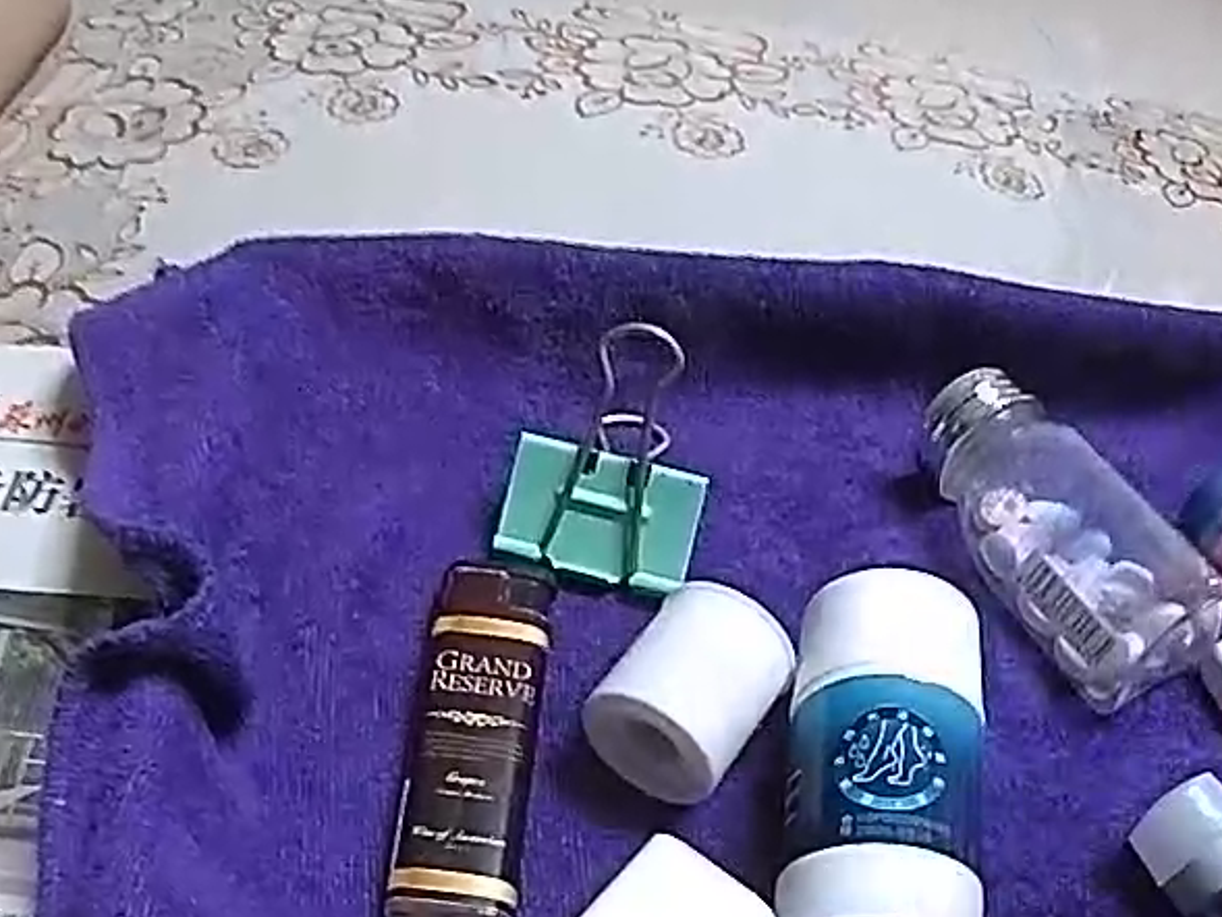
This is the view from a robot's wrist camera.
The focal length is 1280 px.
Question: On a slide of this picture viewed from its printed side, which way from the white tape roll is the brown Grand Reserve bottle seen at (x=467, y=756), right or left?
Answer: left

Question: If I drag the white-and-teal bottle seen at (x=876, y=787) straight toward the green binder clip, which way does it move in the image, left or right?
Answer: left

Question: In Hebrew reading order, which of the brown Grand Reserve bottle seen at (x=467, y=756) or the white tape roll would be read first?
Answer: the white tape roll

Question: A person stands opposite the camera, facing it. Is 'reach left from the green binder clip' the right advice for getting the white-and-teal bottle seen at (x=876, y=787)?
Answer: yes

